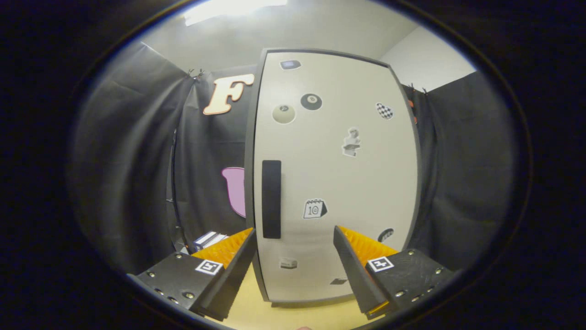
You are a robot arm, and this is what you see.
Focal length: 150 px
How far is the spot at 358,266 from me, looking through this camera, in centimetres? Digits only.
7.3
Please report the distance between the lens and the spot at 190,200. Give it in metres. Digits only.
0.619
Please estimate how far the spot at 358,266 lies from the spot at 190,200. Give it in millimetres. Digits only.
807
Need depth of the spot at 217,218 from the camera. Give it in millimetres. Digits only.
636
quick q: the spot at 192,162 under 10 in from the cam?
No.
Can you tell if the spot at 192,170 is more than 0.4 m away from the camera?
Yes.
